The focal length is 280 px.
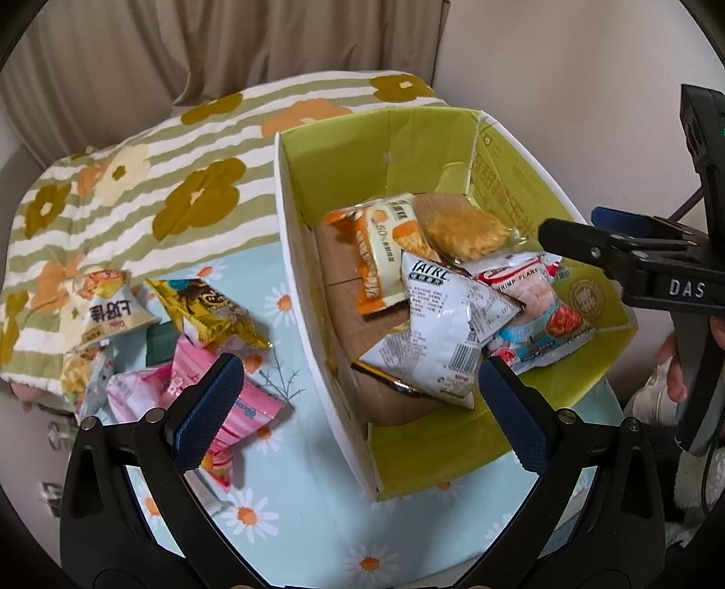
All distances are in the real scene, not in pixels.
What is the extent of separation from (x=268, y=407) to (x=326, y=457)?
7.7 centimetres

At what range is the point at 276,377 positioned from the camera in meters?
0.27

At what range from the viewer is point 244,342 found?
0.827 ft

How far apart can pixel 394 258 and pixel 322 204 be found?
0.12 m

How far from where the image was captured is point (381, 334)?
280 millimetres

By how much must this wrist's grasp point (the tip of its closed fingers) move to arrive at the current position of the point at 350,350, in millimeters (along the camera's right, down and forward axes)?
(-13, 37, 142)

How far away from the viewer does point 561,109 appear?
56.5cm

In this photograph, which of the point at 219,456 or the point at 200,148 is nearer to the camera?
the point at 219,456

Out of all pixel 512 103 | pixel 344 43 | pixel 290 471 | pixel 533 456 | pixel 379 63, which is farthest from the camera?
pixel 379 63

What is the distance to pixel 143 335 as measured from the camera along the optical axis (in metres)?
0.28

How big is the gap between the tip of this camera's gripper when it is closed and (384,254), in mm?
148

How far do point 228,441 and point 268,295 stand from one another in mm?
172

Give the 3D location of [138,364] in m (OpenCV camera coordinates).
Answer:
(-0.291, 0.112, 0.260)

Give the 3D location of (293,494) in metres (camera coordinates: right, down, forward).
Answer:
(-0.069, 0.215, 0.209)

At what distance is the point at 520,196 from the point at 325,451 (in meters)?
0.34

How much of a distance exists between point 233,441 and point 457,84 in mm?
1382

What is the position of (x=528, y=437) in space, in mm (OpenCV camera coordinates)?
(54, 52, 68)

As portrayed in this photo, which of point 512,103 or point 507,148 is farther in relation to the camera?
point 512,103

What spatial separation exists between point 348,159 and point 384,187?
2.57 inches

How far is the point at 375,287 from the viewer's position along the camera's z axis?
0.27 metres

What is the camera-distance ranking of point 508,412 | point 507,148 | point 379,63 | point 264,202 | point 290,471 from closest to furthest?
point 508,412 < point 290,471 < point 507,148 < point 264,202 < point 379,63

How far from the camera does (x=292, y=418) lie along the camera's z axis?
0.25 m

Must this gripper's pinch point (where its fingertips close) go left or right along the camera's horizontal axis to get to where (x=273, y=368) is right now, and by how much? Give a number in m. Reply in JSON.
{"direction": "left", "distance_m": 0.094}

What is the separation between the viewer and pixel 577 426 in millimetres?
58

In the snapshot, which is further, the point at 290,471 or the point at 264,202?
the point at 264,202

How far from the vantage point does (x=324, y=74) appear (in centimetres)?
93.9

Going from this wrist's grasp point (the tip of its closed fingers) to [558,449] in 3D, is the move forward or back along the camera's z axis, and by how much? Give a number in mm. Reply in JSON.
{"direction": "back", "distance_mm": 78}
